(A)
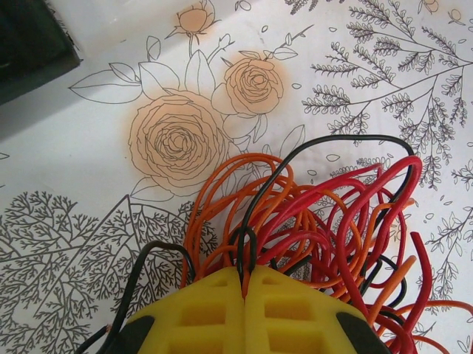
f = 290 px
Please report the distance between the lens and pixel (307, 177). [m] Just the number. 0.128
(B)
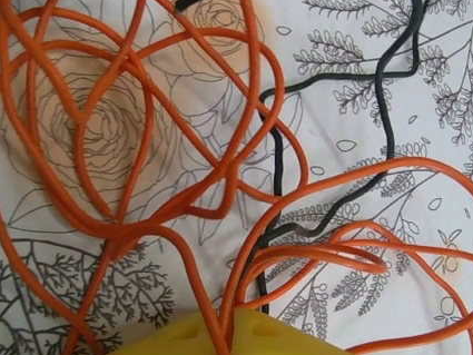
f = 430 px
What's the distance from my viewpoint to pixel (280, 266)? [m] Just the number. 0.109
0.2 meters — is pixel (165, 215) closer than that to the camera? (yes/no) Yes
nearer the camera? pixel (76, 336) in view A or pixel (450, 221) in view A pixel (76, 336) in view A
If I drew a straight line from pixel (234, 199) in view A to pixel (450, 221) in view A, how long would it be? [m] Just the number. 0.114
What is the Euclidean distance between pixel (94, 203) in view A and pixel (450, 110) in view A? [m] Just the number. 0.181
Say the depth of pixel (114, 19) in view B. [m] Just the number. 0.101
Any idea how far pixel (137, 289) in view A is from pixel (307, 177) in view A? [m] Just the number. 0.083
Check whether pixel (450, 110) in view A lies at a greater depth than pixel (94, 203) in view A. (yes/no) Yes
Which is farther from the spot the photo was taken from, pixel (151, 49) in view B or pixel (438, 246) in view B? pixel (438, 246) in view B
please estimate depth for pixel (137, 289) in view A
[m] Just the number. 0.105
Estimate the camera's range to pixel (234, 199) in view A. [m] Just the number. 0.117
